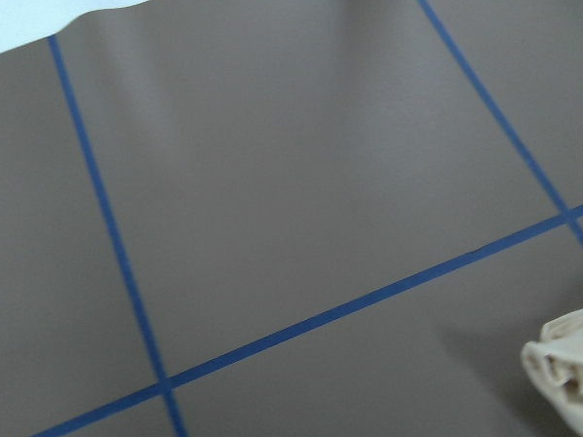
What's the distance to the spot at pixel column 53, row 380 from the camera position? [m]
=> approximately 0.393 m
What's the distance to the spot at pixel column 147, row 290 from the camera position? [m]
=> approximately 0.414 m
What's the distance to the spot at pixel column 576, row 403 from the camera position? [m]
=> approximately 0.360 m
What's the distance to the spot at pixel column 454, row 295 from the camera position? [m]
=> approximately 0.401 m
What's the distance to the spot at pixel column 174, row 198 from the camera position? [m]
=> approximately 0.442 m
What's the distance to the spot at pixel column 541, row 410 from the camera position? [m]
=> approximately 0.369 m
